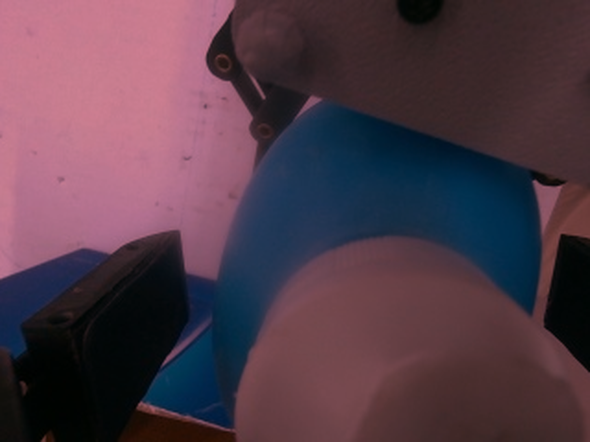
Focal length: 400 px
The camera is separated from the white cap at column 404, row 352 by 4 centimetres.
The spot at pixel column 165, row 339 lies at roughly 9 centimetres from the camera.
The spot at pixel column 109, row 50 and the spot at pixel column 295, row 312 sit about 36 centimetres from each other.
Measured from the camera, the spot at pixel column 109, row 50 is 34 centimetres away.
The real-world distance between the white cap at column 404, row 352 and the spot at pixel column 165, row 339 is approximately 7 centimetres.
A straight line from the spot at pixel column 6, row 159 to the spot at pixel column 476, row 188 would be 42 centimetres long.
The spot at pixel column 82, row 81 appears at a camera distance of 35 centimetres.
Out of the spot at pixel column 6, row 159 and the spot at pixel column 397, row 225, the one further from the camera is the spot at pixel column 6, row 159.
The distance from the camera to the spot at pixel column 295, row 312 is 5 centimetres.
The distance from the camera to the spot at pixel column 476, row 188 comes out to 7 centimetres.
